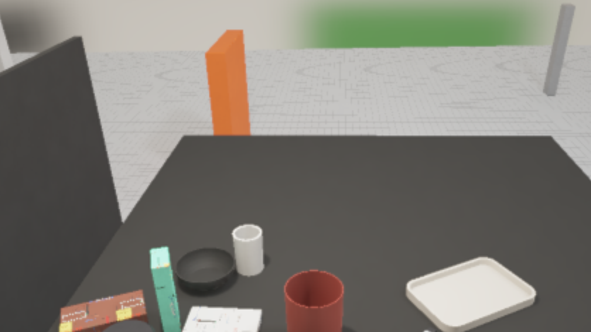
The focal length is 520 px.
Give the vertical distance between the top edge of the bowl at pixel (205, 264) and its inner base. 30mm
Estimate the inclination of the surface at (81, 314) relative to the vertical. 90 degrees
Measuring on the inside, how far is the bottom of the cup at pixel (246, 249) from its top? 70mm
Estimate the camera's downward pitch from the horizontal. 25 degrees
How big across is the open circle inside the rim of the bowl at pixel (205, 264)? 97mm
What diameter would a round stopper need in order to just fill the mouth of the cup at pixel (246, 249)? 43mm
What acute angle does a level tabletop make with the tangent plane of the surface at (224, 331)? 1 degree
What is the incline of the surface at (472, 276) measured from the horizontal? 2 degrees
